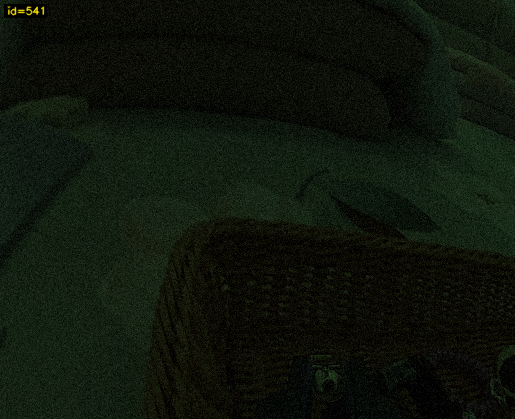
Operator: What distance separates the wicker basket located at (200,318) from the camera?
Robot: 14.7 centimetres
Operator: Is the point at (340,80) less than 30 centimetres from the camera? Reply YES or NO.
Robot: NO
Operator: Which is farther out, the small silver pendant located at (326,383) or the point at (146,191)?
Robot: the point at (146,191)
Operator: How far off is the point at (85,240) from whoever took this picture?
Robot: 24.8 centimetres
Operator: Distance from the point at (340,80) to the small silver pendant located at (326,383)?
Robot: 48.7 centimetres
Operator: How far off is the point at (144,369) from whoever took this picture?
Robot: 17.1 centimetres
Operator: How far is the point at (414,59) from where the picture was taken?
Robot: 50.2 centimetres
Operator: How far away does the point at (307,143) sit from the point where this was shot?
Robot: 47.4 centimetres
